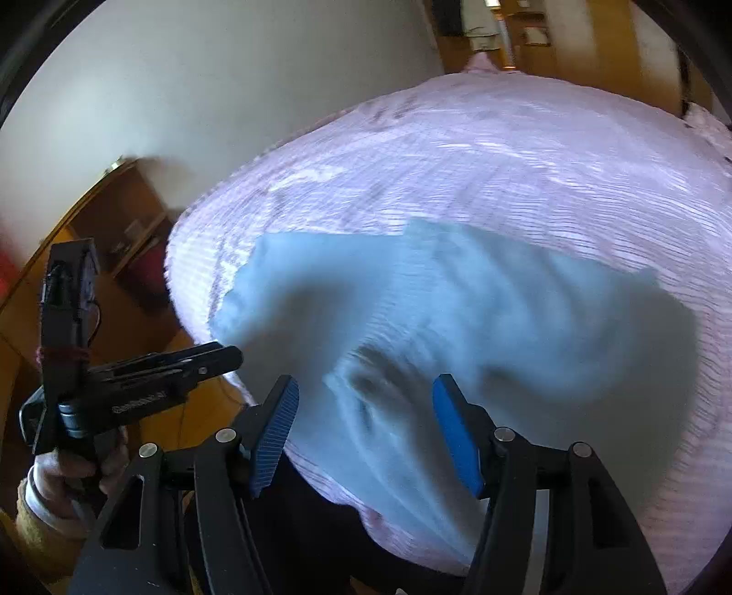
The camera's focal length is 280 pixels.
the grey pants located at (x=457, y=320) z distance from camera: 153 millimeters
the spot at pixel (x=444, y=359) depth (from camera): 145 millimeters
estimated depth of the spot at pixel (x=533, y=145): 277 millimeters
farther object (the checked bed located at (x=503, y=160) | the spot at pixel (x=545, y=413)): the checked bed located at (x=503, y=160)
